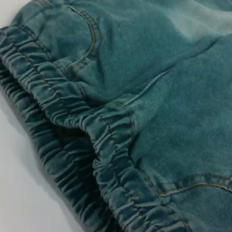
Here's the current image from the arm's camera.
So how far away from us is the gathered waistband near 97,131 in this picture? Answer: 19.5 centimetres
which is nearer, pixel 63,38 or pixel 91,117 Answer: Pixel 91,117
Looking at this photo, what's the depth of pixel 59,52? Answer: 24.8 centimetres
Guess how far pixel 3,93 is from the lens. Answer: 22.0 centimetres
What depth does the camera see pixel 147,190 at? Answer: 20.1 centimetres
Is pixel 24,175 nearer to the point the photo was taken from than pixel 0,87? (Y/N) Answer: Y
Report the point-to-point distance between pixel 63,38 and the gathered waistband near 97,131. Answer: 10.6 centimetres
